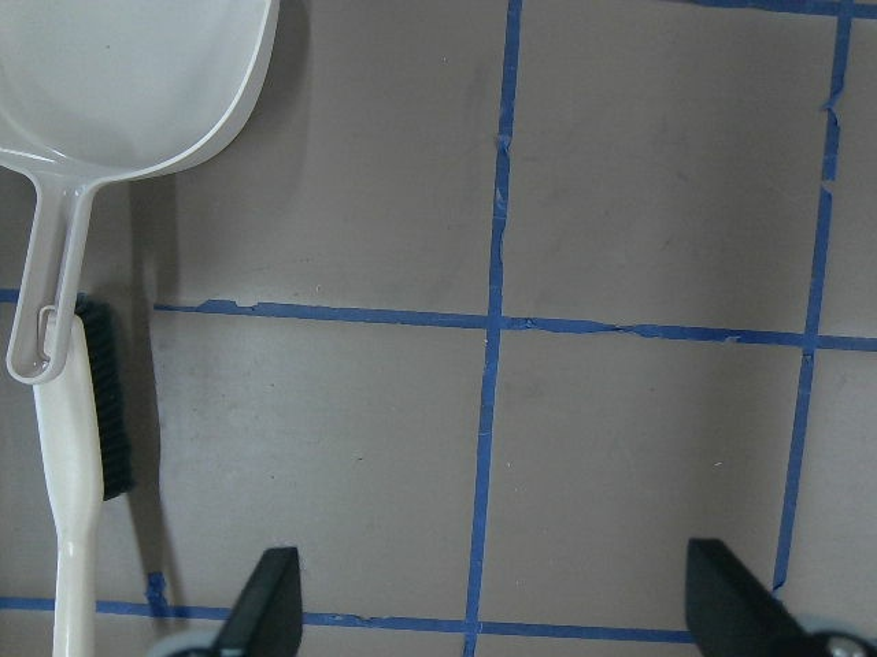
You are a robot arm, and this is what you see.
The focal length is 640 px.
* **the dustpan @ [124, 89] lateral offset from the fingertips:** 9 inches to the left
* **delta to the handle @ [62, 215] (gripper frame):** 10 inches to the left / 4 inches up / 10 inches forward
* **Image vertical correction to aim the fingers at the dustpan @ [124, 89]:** up
